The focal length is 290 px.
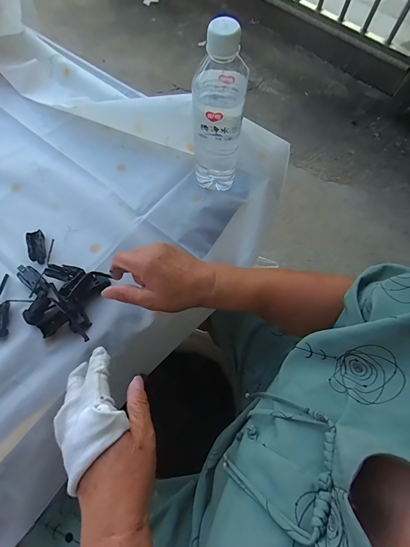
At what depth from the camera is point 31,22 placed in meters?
0.676

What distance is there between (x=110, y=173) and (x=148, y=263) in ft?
0.752

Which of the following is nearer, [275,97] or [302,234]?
[302,234]

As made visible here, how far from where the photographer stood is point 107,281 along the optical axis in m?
0.390

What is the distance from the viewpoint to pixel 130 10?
5.164ft

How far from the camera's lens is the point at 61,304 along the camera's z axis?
1.198 ft

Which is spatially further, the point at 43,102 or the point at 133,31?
the point at 133,31

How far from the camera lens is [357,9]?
152.5 cm

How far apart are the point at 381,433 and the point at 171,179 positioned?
1.332 feet

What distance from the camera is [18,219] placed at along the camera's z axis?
441 mm

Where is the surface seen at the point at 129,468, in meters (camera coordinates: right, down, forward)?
(-0.061, 0.158, 0.239)

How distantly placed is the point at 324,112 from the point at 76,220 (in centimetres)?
131.6

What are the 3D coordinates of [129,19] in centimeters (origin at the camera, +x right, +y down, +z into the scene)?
(-39.2, -131.1, 152.3)

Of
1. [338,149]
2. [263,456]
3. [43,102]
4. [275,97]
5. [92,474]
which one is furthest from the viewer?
[275,97]

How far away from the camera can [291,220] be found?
107.7 centimetres

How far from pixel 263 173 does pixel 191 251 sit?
0.153 m

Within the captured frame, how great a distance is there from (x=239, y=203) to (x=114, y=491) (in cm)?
37.4

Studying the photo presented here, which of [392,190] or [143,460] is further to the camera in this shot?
[392,190]

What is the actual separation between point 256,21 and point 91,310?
6.242 feet

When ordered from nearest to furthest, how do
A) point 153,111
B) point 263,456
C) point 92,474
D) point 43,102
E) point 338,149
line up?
point 92,474 < point 263,456 < point 153,111 < point 43,102 < point 338,149

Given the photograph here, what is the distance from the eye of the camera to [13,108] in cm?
51.4

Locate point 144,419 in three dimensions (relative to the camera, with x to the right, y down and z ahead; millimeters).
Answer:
(-57, 138, 278)

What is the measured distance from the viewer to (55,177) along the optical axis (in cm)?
46.4
